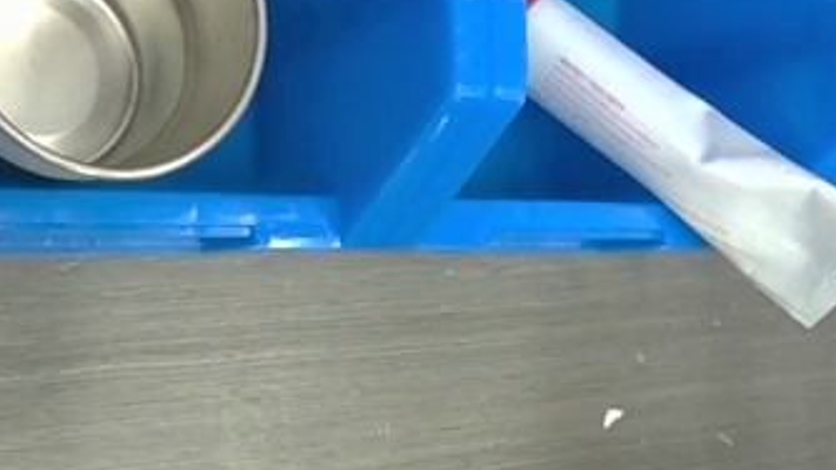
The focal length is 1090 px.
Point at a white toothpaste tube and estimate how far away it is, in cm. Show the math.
Pixel: (802, 238)
Edges: (653, 193), (719, 115)
Size in pixels = sqrt((719 - 653)^2 + (193 - 115)^2) = 102 px
Actual size ≈ 3.2 cm
Depth = focal length * actual size / size in pixels = 1090 * 3.2 / 102 = 34.2 cm
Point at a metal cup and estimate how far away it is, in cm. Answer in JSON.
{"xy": [96, 11], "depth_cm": 32.0}
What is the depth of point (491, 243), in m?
0.34
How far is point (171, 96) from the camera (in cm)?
30.7
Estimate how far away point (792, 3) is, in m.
0.35
